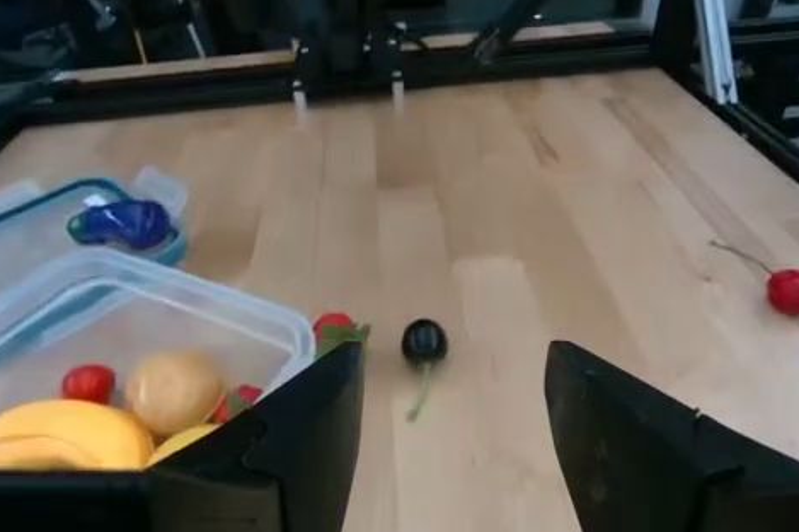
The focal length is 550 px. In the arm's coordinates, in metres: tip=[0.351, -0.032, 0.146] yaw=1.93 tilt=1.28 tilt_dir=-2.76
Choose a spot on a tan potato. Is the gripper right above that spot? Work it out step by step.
Tan potato: at (174, 391)
Going straight down, the gripper lands: below the picture
Error right in the picture ≈ -0.130 m
Error up in the picture ≈ 0.098 m
Picture right, in the arm's axes = (cos(yaw), sin(yaw)) = (cos(1.93), sin(1.93)) = (-0.352, 0.936)
Picture up, in the arm's axes = (-sin(yaw), cos(yaw)) = (-0.936, -0.352)
Move = error right · picture right + error up · picture up = -0.130 · (-0.352, 0.936) + 0.098 · (-0.936, -0.352) = (-0.046, -0.156) m
Target = tip + move = (0.351, -0.032) + (-0.046, -0.156) = (0.305, -0.188) m
Length of the move = √((-0.046)² + (-0.156)²) = 0.163 m
Lined up (within 0.02 m)? 0.163 ≥ 0.02, so no
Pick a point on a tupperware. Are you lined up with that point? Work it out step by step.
Tupperware: at (106, 307)
Going straight down, the gripper lands: below the picture
Error right in the picture ≈ -0.214 m
Error up in the picture ≈ 0.188 m
Picture right, in the arm's axes = (cos(yaw), sin(yaw)) = (cos(1.93), sin(1.93)) = (-0.352, 0.936)
Picture up, in the arm's axes = (-sin(yaw), cos(yaw)) = (-0.936, -0.352)
Move = error right · picture right + error up · picture up = -0.214 · (-0.352, 0.936) + 0.188 · (-0.936, -0.352) = (-0.101, -0.266) m
Target = tip + move = (0.351, -0.032) + (-0.101, -0.266) = (0.250, -0.298) m
Length of the move = √((-0.101)² + (-0.266)²) = 0.285 m
Lined up (within 0.02 m)? 0.285 ≥ 0.02, so no
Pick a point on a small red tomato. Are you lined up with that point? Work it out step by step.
Small red tomato: at (87, 379)
Going straight down, the gripper lands: below the picture
Error right in the picture ≈ -0.191 m
Error up in the picture ≈ 0.121 m
Picture right, in the arm's axes = (cos(yaw), sin(yaw)) = (cos(1.93), sin(1.93)) = (-0.352, 0.936)
Picture up, in the arm's axes = (-sin(yaw), cos(yaw)) = (-0.936, -0.352)
Move = error right · picture right + error up · picture up = -0.191 · (-0.352, 0.936) + 0.121 · (-0.936, -0.352) = (-0.046, -0.221) m
Target = tip + move = (0.351, -0.032) + (-0.046, -0.221) = (0.305, -0.253) m
Length of the move = √((-0.046)² + (-0.221)²) = 0.226 m
Lined up (within 0.02 m)? 0.226 ≥ 0.02, so no
